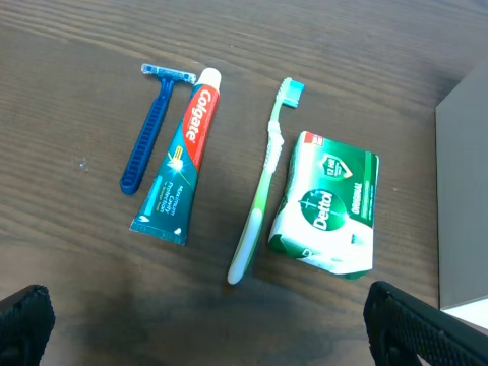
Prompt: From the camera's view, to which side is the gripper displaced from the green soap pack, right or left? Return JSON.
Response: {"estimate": "left"}

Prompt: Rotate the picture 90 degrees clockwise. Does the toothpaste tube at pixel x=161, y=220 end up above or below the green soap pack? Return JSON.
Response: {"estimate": "above"}

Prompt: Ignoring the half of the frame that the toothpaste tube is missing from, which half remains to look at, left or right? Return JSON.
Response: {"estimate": "left"}

